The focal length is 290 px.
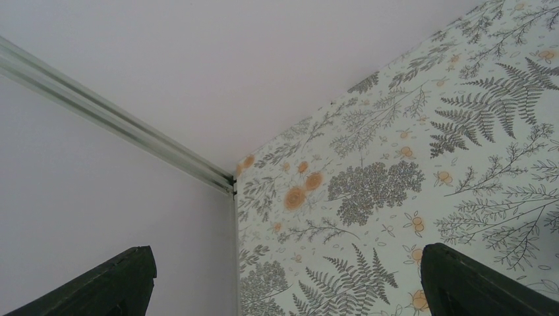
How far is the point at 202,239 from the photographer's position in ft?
1.60

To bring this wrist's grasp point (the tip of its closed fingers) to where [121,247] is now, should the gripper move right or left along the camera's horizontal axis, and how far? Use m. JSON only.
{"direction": "left", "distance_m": 0.212}

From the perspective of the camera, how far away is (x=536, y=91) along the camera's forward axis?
0.31 meters

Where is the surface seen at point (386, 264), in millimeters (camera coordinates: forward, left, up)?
(318, -119, -121)

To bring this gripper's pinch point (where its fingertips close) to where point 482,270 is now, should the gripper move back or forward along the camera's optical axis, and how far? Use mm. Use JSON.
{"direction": "back", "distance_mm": 26}

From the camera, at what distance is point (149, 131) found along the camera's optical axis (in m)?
0.49

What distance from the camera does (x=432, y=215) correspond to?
0.31 m

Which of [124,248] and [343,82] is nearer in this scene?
[124,248]

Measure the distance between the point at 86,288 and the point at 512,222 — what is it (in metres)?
0.33

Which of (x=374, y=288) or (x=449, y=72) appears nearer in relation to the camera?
(x=374, y=288)

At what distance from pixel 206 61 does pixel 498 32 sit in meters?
0.40

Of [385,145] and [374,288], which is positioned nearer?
[374,288]

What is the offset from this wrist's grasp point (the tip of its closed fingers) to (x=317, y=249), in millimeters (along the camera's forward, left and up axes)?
(286, -47, -89)

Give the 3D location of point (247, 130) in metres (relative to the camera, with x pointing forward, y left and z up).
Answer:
(0.536, 0.062, 0.050)

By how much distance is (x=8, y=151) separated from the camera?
32.7cm

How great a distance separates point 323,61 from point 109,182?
0.37m

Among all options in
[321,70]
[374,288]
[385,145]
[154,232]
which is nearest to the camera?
[374,288]

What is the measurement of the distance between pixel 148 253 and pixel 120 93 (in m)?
0.43

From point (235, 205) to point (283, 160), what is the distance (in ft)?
0.43

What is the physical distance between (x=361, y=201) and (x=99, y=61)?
16.33 inches

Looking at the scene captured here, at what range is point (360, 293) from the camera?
1.051ft

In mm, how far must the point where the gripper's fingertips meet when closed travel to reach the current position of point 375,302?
264

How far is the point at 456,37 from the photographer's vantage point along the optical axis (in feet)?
1.33

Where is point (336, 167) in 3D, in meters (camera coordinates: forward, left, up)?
(0.428, -0.084, -0.015)

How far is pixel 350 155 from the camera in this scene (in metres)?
0.42

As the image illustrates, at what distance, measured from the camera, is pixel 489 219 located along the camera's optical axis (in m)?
0.28

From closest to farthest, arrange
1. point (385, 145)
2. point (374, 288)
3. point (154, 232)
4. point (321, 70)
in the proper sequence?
point (374, 288)
point (385, 145)
point (154, 232)
point (321, 70)
